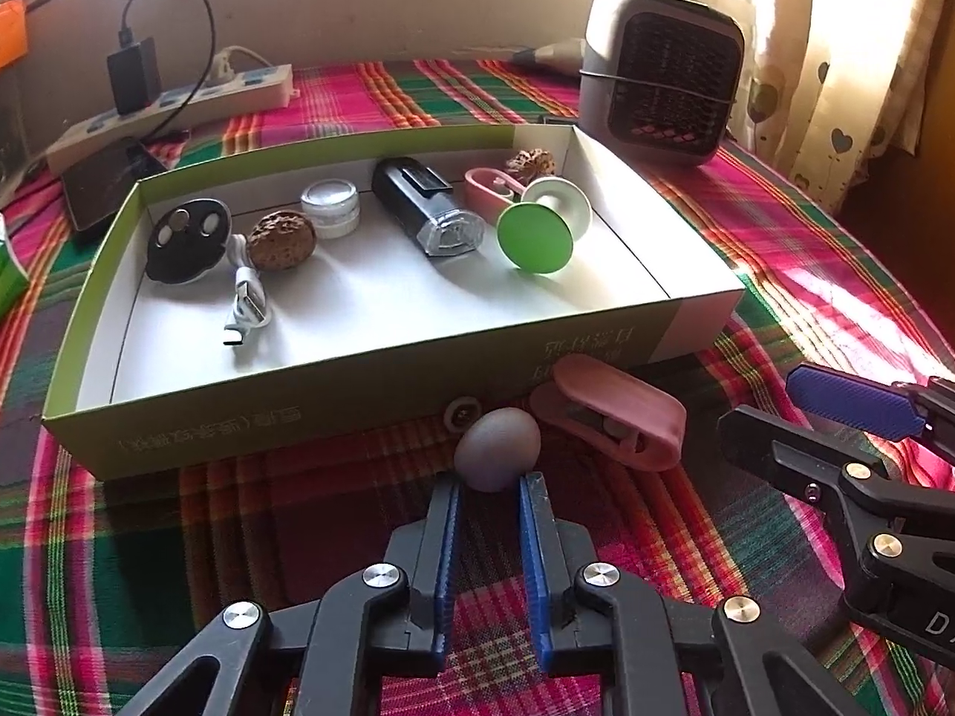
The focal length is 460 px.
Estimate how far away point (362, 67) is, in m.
0.407
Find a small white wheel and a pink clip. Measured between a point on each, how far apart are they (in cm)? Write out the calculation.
Small white wheel: pixel (457, 416), depth ≈ 14.2 cm
Pink clip: pixel (621, 416), depth ≈ 12.6 cm
Difference across the image ≈ 4.8 cm
Depth difference = 14.2 - 12.6 = 1.6 cm
Distance = √(difference across the image² + depth difference²) = √(4.8² + 1.6²) = 5.1 cm
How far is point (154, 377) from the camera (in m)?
0.138
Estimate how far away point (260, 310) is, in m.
0.152
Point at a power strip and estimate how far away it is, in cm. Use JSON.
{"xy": [266, 88], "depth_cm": 29.8}
